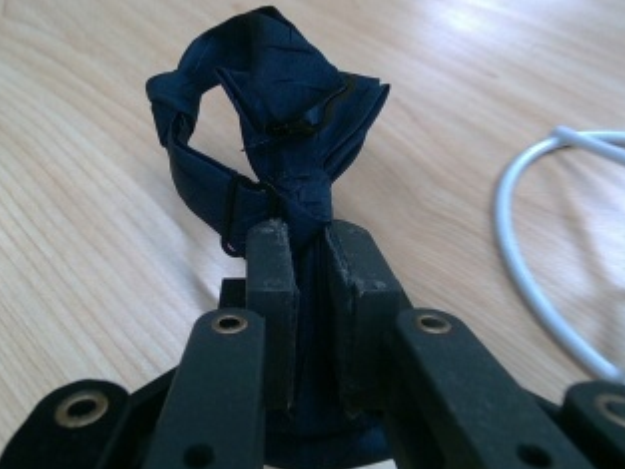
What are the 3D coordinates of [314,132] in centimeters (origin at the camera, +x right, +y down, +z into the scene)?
(0.0, -2.5, 10.9)

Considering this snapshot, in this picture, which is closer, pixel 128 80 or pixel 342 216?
pixel 342 216

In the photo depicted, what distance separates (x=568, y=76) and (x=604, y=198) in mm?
87

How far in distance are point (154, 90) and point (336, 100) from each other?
0.051 metres

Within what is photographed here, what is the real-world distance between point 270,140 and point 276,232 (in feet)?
0.091

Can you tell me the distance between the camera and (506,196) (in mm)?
179

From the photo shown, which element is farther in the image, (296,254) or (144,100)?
(144,100)

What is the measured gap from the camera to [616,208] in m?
0.190

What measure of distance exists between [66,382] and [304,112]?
0.333ft

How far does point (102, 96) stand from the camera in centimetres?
19.3

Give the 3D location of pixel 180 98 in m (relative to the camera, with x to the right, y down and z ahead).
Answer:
(-0.037, -0.038, 0.118)

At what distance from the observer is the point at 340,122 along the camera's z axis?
114 millimetres

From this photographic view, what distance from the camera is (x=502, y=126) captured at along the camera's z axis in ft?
0.696

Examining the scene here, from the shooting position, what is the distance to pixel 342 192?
17.5 centimetres

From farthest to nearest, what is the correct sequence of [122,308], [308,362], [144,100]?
[144,100]
[122,308]
[308,362]

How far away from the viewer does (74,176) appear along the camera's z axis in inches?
6.43

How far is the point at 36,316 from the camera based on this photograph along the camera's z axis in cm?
12.9

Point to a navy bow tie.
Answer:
(278, 126)
